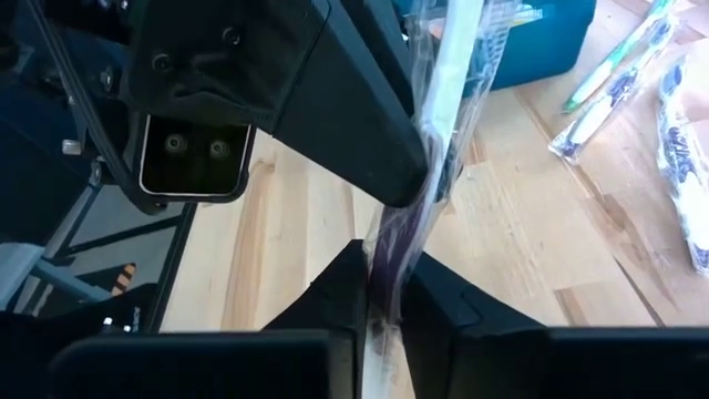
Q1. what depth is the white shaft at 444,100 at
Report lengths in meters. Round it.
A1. 0.07 meters, roughly.

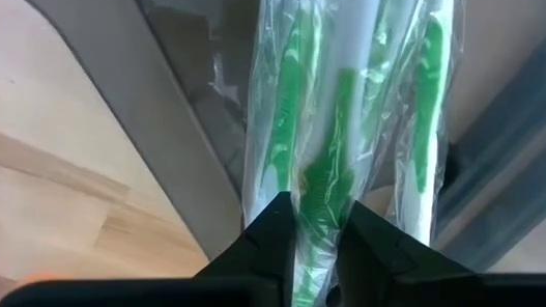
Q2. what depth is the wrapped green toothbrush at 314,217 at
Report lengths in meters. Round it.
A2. 0.10 meters, roughly.

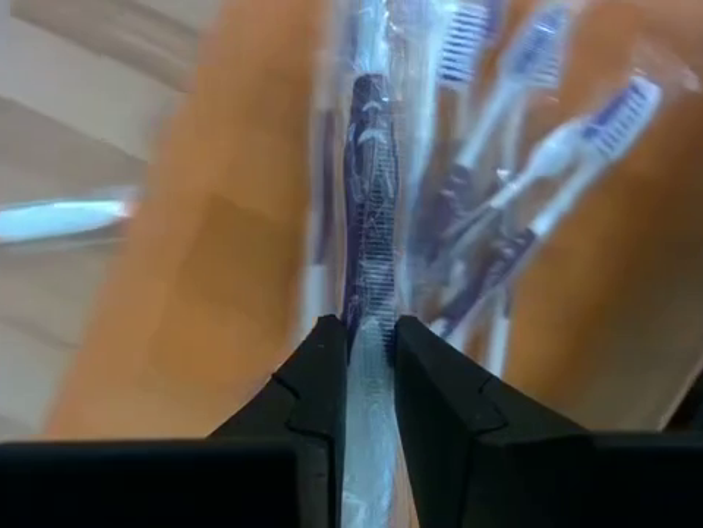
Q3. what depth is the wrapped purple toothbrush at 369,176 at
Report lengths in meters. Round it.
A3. 0.10 meters, roughly.

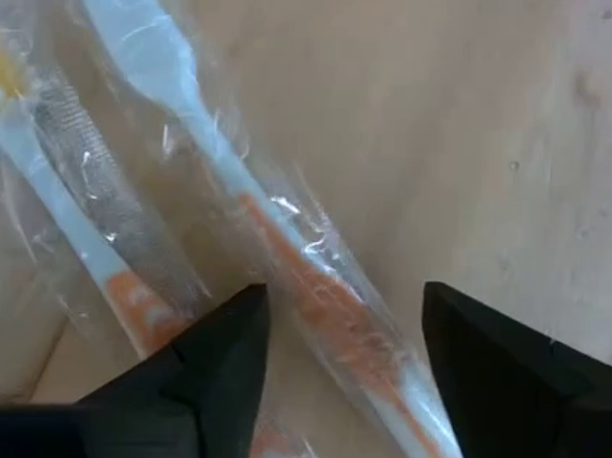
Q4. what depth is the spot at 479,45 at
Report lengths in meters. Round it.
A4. 0.11 meters, roughly.

